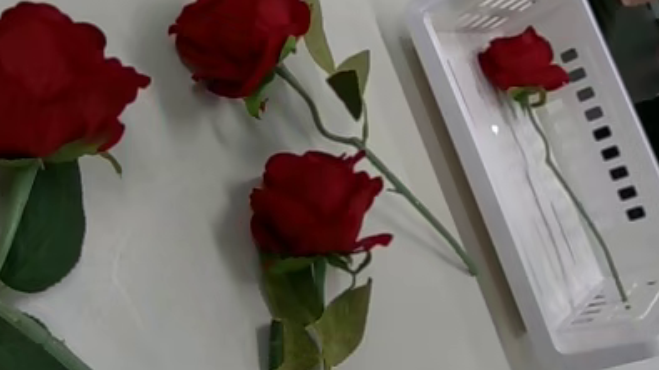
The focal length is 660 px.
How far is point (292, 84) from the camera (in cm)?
45.1
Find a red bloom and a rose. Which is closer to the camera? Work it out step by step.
Red bloom: pixel (32, 77), depth: about 25.7 cm
Rose: pixel (316, 204), depth: about 36.9 cm
Comparison: 25.7 < 36.9
Answer: red bloom
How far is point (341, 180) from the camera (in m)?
0.38
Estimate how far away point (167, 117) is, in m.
0.38
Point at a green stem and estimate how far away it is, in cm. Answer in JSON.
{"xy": [399, 185], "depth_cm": 51.8}
